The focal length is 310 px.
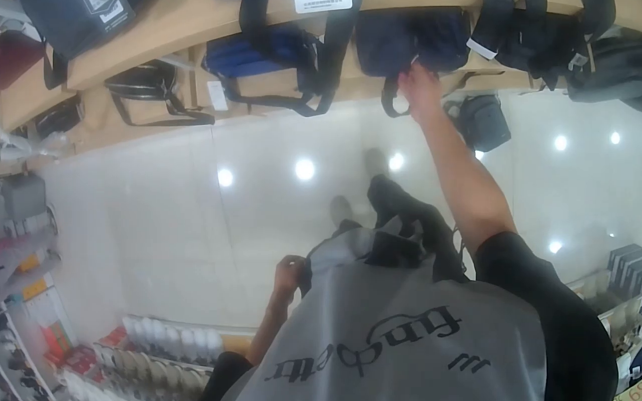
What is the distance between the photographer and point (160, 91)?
0.707 m

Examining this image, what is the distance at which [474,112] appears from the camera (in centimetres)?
123.9

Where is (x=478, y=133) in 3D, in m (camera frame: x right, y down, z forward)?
(0.722, -0.299, 1.257)

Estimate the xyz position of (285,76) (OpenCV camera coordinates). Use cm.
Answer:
(-10.8, -36.3, 84.8)

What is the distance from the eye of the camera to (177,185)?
5.337 ft

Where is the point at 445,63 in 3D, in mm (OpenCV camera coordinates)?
(275, -302, 594)

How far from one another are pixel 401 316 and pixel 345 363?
0.241ft

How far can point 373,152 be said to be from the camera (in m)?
1.453

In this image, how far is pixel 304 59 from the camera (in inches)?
26.16

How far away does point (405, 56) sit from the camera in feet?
1.997

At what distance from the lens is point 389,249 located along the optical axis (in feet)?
1.436

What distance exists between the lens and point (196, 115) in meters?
0.932

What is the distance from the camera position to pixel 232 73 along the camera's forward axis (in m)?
0.697
